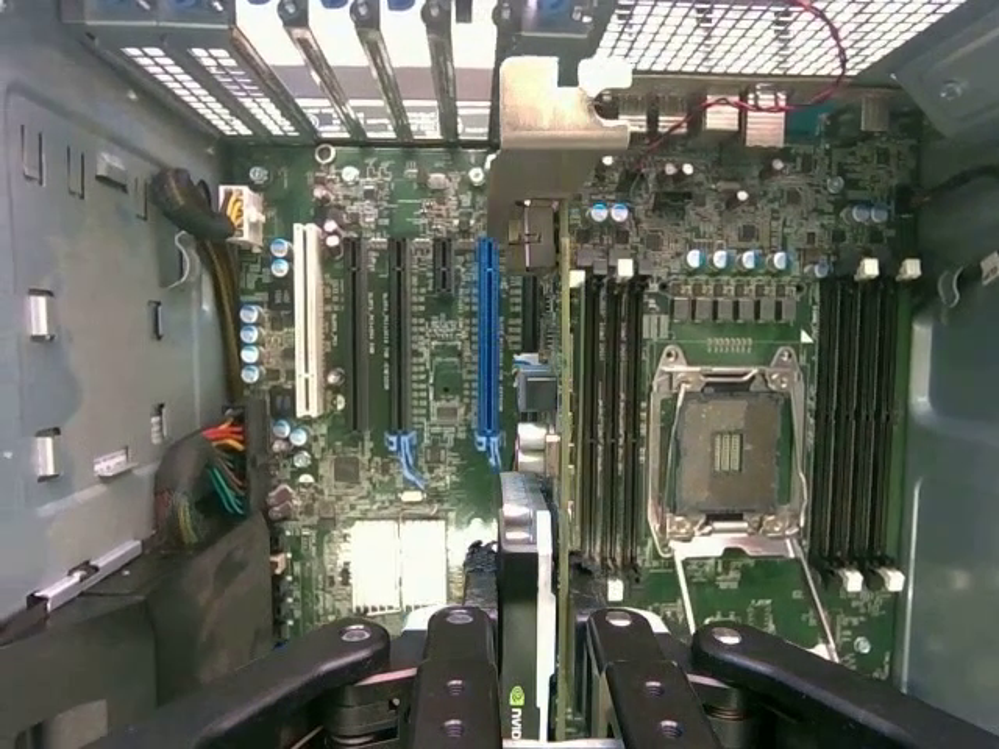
Using the green motherboard seen at column 437, row 375 as the anchor, which vertical direction in the image is the gpu? Answer up or down.
=> down
Going by the photo, to move the gpu to where the open processor socket is, would you go right or left?
=> right
i need to know: does the gpu go farther from the camera or closer to the camera when it's moved to the green motherboard seen at column 437, row 375?
=> farther
Is the green motherboard seen at column 437, row 375 found to the left or right of the open processor socket in this wrist-cam image?
=> left
Is the gpu a place that the open processor socket reaches by moving closer to the camera or farther from the camera?
=> closer
Is the open processor socket over 14cm wide? Return a boolean.
=> false
